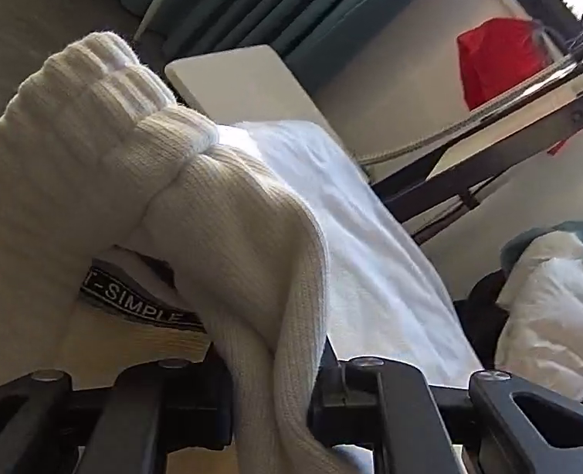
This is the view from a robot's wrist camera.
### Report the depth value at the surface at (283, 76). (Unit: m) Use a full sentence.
The camera is separated from the surface at (283, 76) by 1.16 m.

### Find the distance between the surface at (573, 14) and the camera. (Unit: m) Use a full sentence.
The camera is separated from the surface at (573, 14) by 1.30 m.

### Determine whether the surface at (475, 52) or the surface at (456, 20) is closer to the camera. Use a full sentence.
Of the surface at (475, 52) and the surface at (456, 20), the camera is closer to the surface at (475, 52).

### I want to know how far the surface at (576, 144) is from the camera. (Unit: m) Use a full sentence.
In this image, the depth of the surface at (576, 144) is roughly 1.36 m.

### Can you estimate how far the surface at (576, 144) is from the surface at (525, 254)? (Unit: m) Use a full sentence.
The surface at (525, 254) and the surface at (576, 144) sit about 0.39 m from each other.

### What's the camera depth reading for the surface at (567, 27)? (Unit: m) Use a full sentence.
Looking through the camera, the surface at (567, 27) is about 1.30 m away.

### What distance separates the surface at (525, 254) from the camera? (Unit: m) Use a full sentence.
The estimated depth of the surface at (525, 254) from the camera is 1.19 m.

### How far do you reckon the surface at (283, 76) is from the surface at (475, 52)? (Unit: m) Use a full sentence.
Measured point to point, the surface at (283, 76) and the surface at (475, 52) are 0.44 m apart.

